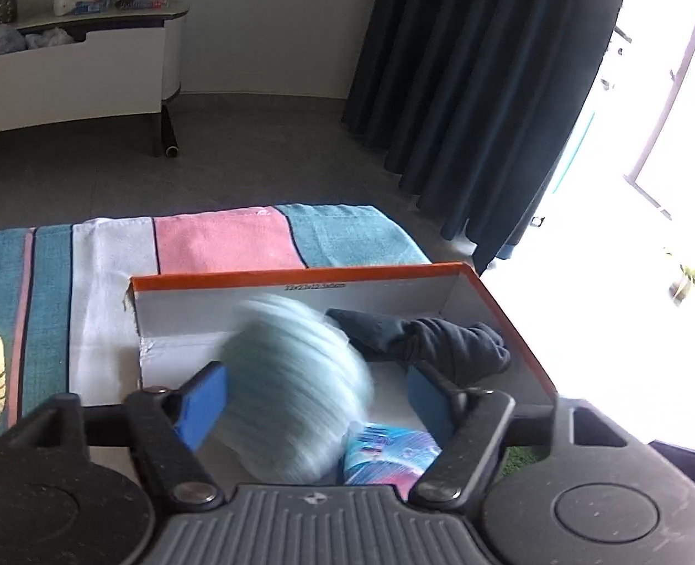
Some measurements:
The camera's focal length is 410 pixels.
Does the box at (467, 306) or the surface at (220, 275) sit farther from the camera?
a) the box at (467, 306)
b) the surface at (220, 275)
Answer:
a) the box at (467, 306)
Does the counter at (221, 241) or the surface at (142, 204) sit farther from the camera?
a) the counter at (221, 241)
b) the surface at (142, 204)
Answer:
b) the surface at (142, 204)
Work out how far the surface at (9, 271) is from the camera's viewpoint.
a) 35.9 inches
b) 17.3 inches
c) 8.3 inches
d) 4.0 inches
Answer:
c) 8.3 inches
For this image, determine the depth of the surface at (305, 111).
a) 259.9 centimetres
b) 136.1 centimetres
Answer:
b) 136.1 centimetres
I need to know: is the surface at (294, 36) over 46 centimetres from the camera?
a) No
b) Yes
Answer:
b) Yes
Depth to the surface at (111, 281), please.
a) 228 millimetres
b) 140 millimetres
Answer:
a) 228 millimetres
